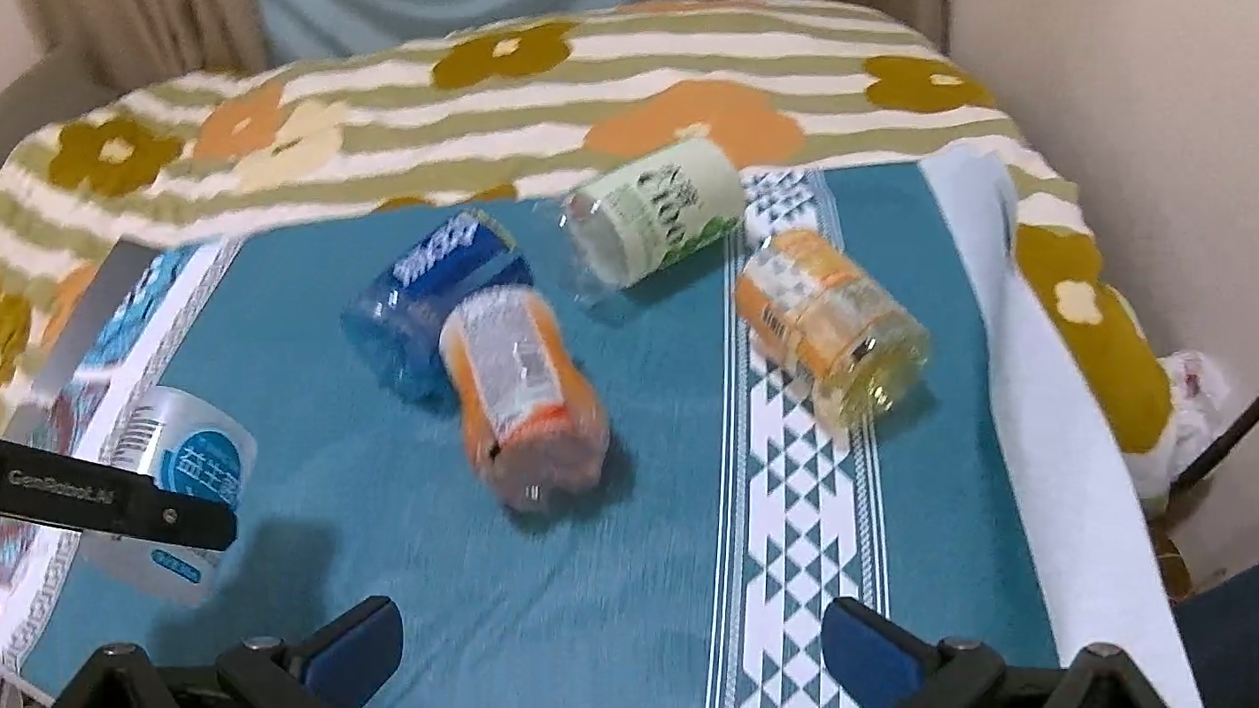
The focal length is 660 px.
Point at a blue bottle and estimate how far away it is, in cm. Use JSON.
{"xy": [393, 324], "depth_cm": 28.8}
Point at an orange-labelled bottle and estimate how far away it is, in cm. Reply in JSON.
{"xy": [531, 416], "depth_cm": 24.4}
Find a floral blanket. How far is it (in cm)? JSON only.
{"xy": [511, 108], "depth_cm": 88.4}
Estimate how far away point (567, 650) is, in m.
0.247
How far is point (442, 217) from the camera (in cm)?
44.0
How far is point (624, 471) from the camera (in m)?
0.291
